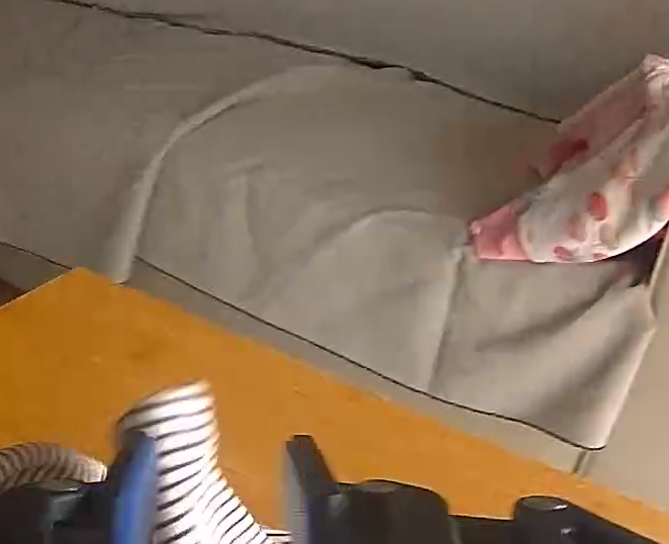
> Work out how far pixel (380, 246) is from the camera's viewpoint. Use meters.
About 0.83 m from the camera.
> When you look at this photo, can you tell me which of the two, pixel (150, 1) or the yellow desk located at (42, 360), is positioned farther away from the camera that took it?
Pixel (150, 1) is the farther one.
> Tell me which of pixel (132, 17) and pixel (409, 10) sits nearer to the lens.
Pixel (409, 10) is closer.
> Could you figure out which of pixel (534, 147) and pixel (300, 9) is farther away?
I'd go with pixel (300, 9).
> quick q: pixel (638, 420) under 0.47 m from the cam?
No.
